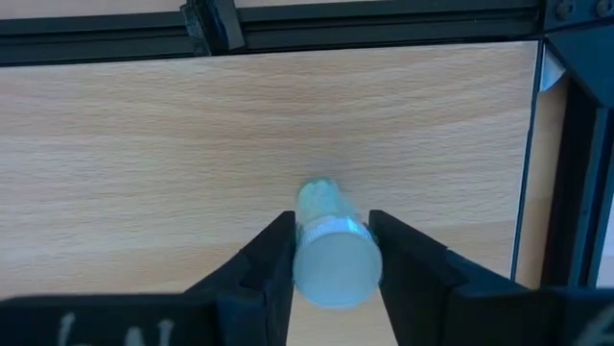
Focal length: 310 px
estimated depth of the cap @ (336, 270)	0.09 m
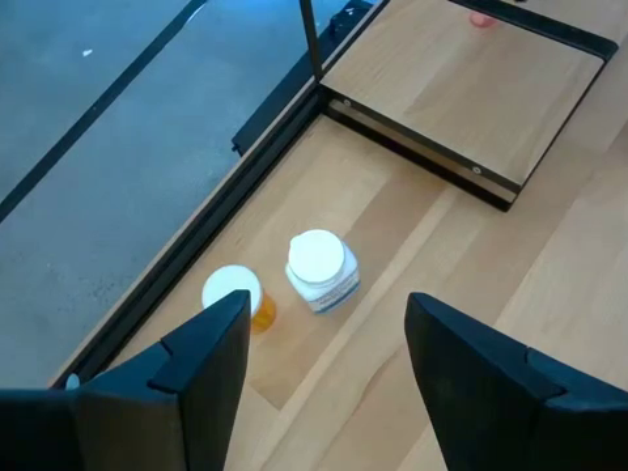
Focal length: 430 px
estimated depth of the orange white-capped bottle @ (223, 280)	0.31 m
